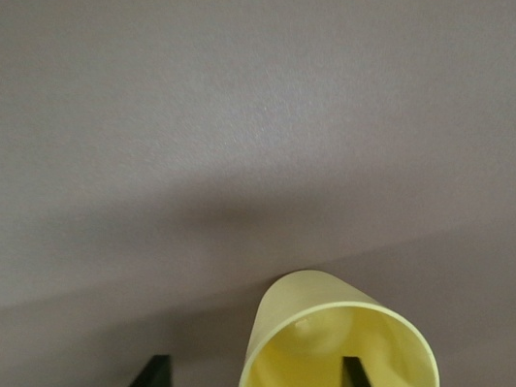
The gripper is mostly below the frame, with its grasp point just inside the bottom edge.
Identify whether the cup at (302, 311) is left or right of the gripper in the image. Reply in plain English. In the photo, the cup at (302, 311) is found to the right of the gripper.
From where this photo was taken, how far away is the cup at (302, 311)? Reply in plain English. The cup at (302, 311) sits 13.5 cm from the camera.
